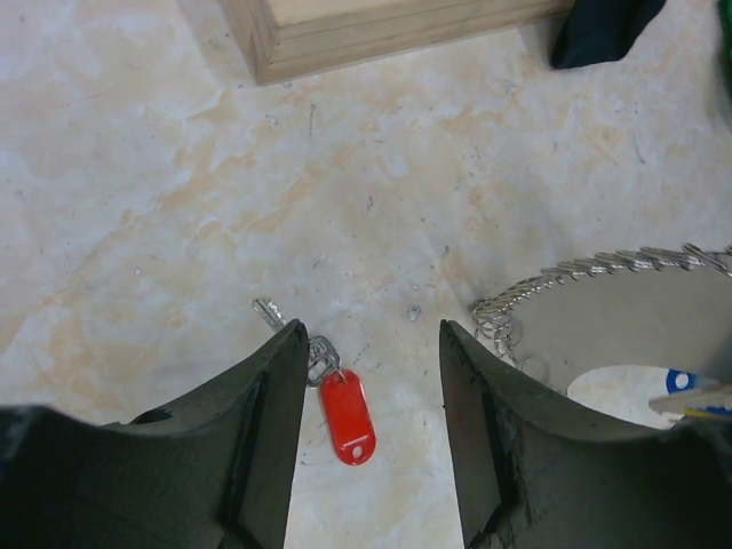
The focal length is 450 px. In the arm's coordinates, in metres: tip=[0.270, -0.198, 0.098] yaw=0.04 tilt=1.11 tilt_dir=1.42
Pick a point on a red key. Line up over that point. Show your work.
Red key: pixel (341, 389)
Spot straight below the gripper: (317, 344)
Offset right in the image ≈ 0.012 m
Offset up in the image ≈ -0.023 m
Image right, in the arm's axes = (cos(yaw), sin(yaw)) = (cos(0.04), sin(0.04)) = (0.999, 0.040)
Image up, in the arm's axes = (-sin(yaw), cos(yaw)) = (-0.040, 0.999)
Move = offset right * image right + offset up * image up = 0.012 * (0.999, 0.040) + (-0.023) * (-0.040, 0.999) = (0.013, -0.022) m
Goal = tip + move = (0.270, -0.198) + (0.013, -0.022) = (0.283, -0.220) m
Distance to move = sqrt(0.013^2 + (-0.022)^2) = 0.026 m
Lined up before moving (within 0.02 m)? 0.026 >= 0.02, so no
